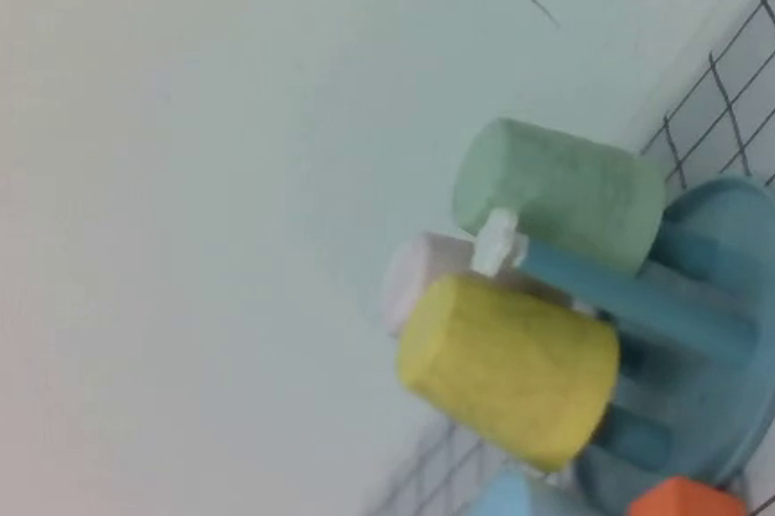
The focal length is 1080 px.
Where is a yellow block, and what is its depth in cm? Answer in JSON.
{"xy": [520, 367], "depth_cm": 43.7}
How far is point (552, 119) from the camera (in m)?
0.619
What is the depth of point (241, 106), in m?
0.610
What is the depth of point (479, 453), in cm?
67.0
